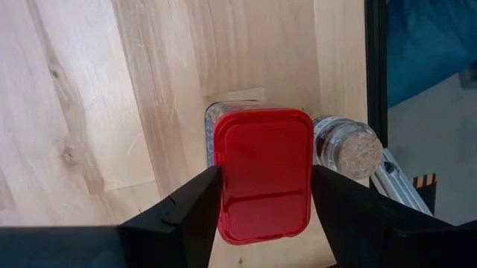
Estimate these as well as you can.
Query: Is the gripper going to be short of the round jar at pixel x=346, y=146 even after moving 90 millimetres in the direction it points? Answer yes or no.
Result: no
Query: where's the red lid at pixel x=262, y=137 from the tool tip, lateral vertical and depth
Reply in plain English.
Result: 0 millimetres left, 19 millimetres up and 3 millimetres forward, relative to the hand.
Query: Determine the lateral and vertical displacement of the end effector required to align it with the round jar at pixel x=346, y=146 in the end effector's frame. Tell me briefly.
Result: That's 53 millimetres right and 1 millimetre up.
